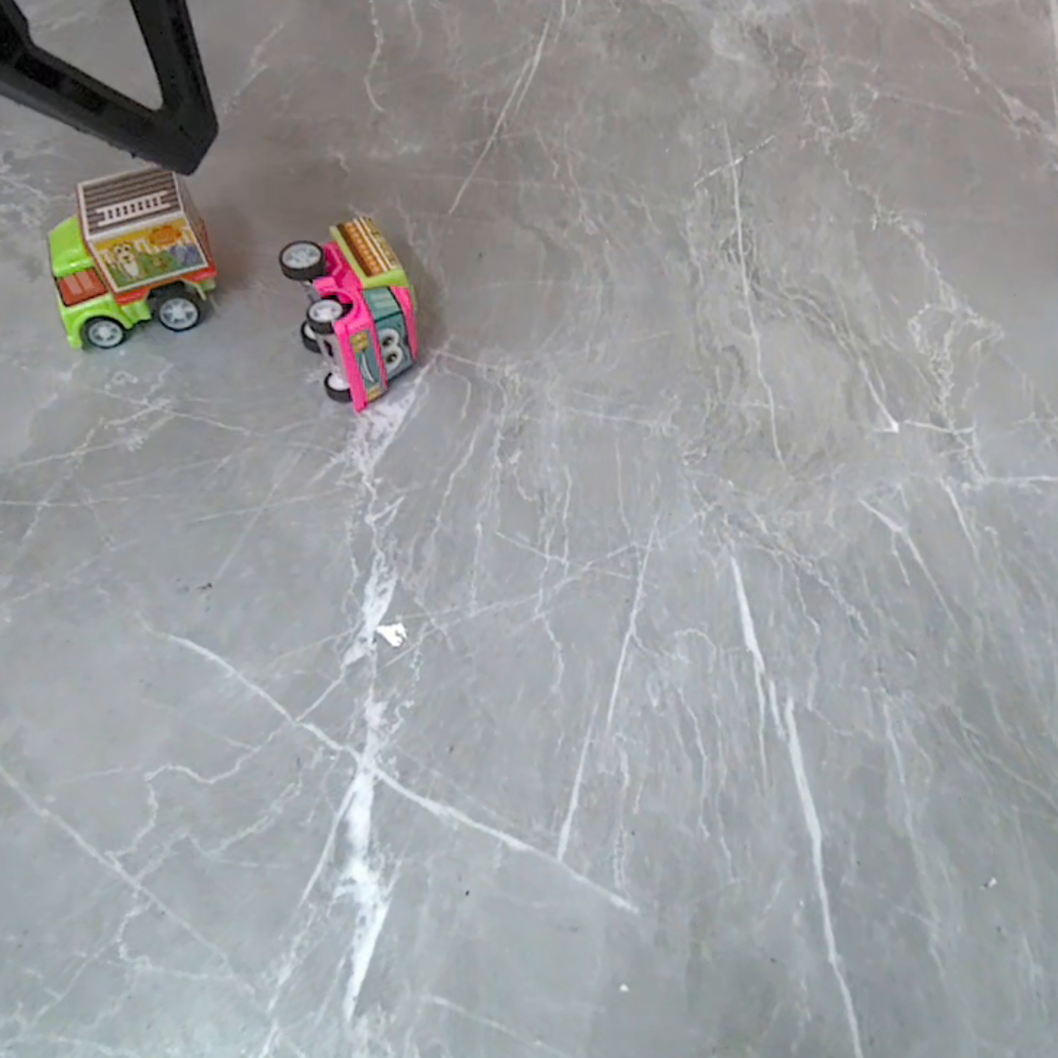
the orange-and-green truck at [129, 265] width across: 0.04 m
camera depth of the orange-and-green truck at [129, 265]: 0.29 m
